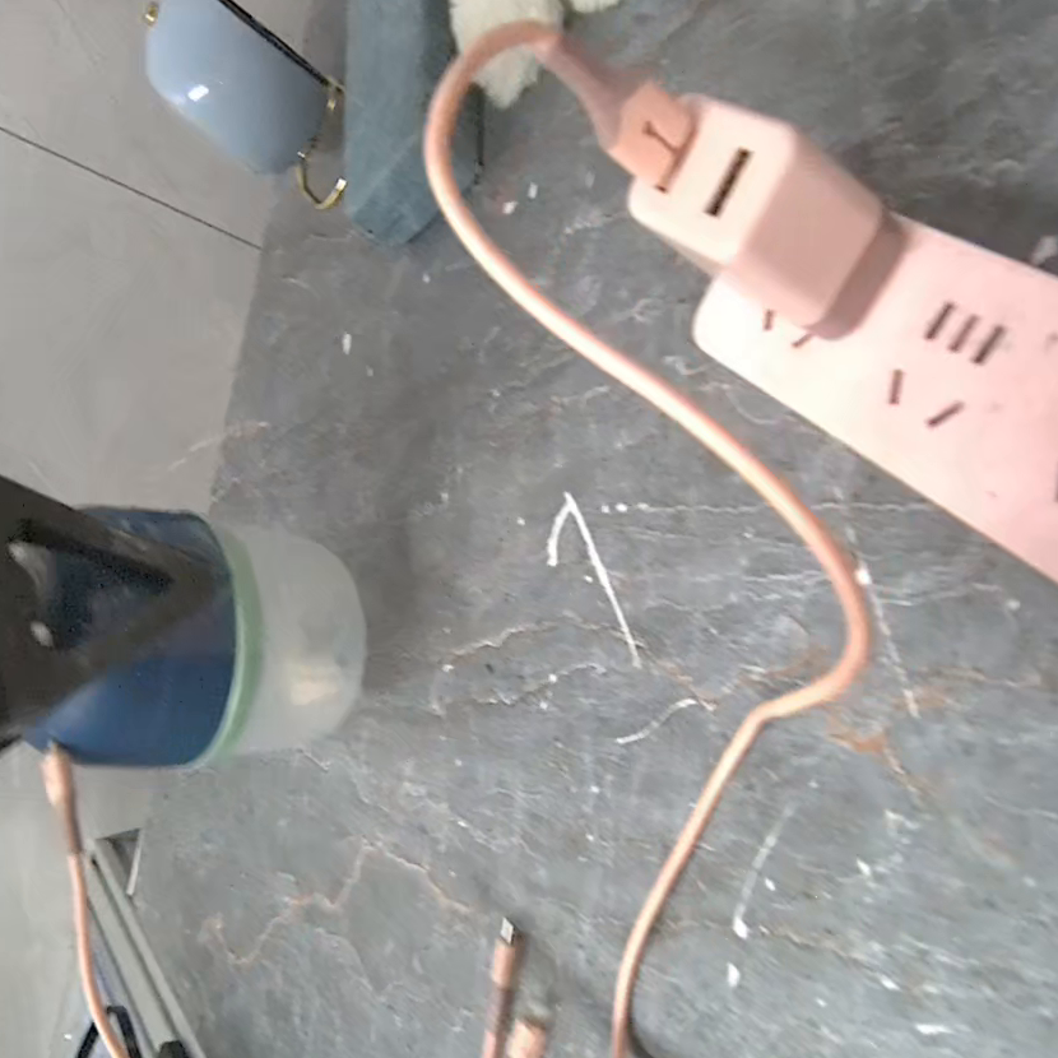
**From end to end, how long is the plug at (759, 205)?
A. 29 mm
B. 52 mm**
B.

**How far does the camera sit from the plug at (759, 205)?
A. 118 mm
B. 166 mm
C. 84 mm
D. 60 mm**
B.

